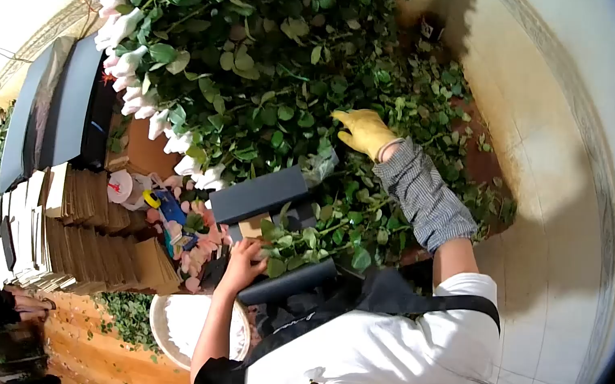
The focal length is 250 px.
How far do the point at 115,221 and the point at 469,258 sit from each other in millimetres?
820

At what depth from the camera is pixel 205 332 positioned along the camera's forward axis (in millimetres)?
421

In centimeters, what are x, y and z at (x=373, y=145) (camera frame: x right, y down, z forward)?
(12.5, -8.4, 45.0)

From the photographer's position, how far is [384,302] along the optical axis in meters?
0.29

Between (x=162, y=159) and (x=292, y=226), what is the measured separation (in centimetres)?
43.6

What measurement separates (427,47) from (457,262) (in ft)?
3.20

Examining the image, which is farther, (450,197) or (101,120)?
(101,120)

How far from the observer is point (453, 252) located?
34.4cm

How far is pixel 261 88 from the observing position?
0.57m

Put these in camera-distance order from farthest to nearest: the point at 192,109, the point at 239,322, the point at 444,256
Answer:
the point at 239,322
the point at 192,109
the point at 444,256

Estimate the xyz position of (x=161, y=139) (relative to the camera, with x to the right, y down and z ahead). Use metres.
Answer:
(-0.426, -0.149, 0.628)

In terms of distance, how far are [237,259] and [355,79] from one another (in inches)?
21.90

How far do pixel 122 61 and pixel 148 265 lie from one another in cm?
57.1

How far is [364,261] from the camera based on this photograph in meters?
0.49

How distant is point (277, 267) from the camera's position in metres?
0.52

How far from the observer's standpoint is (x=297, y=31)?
466mm

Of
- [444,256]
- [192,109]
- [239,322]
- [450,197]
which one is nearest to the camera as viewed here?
[444,256]

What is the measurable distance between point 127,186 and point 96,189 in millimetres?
94

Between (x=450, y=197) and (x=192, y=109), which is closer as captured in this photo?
(x=450, y=197)

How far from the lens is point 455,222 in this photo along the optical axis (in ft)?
1.27

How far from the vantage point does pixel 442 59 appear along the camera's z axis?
34.53 inches

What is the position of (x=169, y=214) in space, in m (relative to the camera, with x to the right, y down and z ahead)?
(-0.412, 0.077, 0.669)
